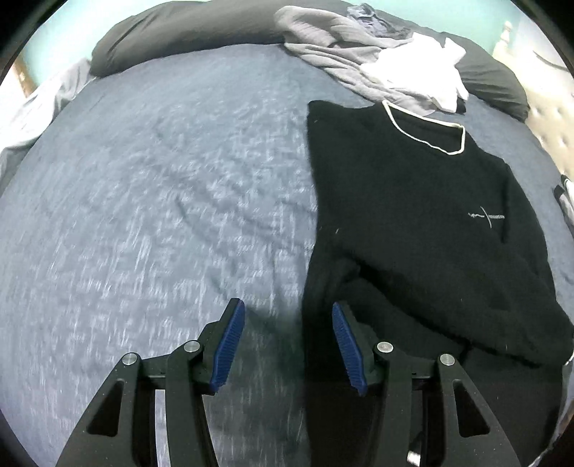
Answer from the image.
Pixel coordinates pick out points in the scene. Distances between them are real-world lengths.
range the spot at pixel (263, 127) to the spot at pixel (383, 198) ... 0.155 metres
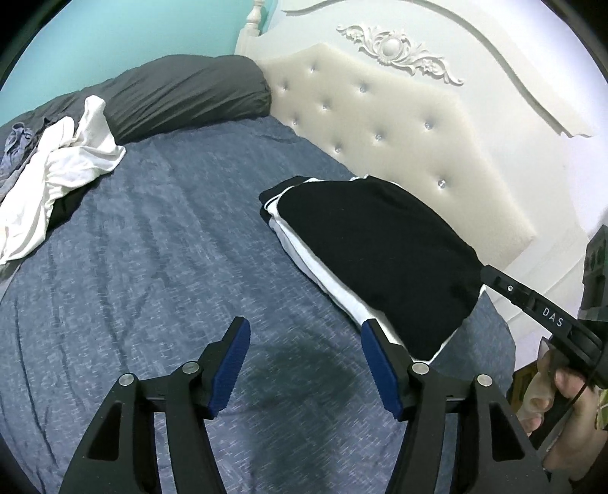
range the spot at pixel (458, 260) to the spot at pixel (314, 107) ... 0.589 metres
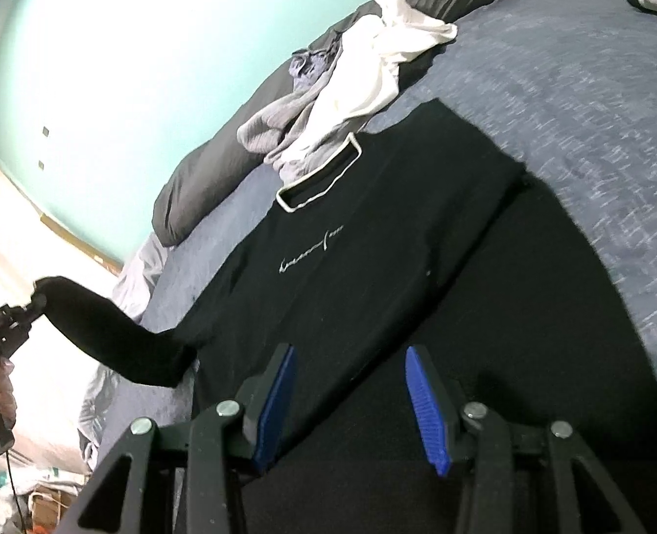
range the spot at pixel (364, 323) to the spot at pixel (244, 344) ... 0.169 metres
